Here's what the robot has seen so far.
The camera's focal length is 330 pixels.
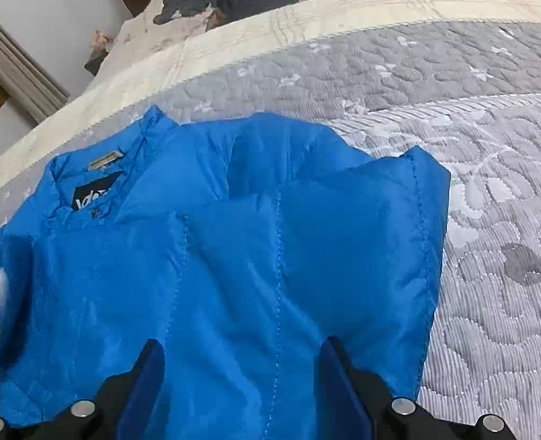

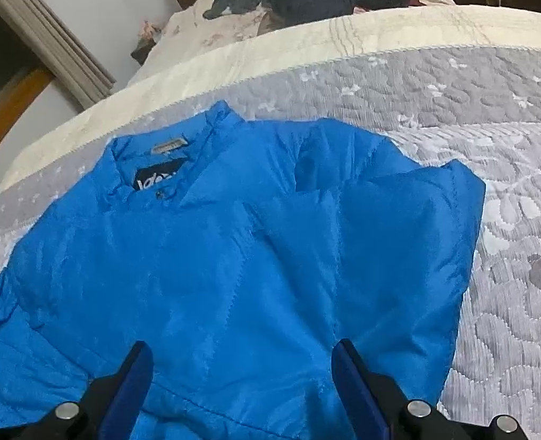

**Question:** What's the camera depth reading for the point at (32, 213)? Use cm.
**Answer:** 43.6

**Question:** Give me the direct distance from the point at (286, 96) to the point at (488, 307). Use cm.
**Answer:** 27.5

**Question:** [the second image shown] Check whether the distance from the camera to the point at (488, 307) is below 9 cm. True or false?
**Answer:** false

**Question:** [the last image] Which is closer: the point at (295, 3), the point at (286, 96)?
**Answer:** point at (286, 96)

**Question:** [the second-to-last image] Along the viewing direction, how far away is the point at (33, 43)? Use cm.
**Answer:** 161.6

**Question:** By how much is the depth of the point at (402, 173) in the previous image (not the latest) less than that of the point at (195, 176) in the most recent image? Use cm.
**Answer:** 13.5

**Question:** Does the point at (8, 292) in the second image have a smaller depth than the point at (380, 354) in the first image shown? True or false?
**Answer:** false

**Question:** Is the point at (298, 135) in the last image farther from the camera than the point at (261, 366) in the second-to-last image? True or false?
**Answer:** true

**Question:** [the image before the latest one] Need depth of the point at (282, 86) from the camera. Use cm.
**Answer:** 27.8

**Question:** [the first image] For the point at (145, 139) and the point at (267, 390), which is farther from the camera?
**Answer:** point at (145, 139)

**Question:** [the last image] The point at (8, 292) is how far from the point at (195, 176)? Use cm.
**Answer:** 29.3

